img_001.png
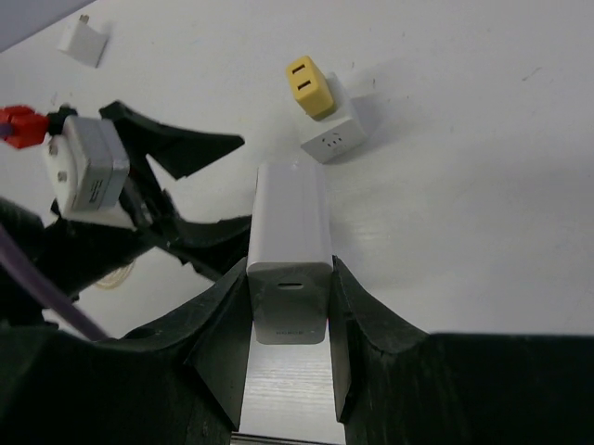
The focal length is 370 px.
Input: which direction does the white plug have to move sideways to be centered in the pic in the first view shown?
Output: right
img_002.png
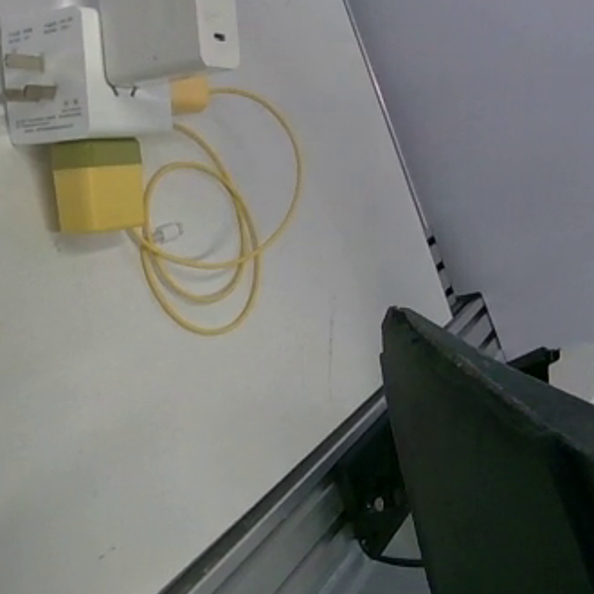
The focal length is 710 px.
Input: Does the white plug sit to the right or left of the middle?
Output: left
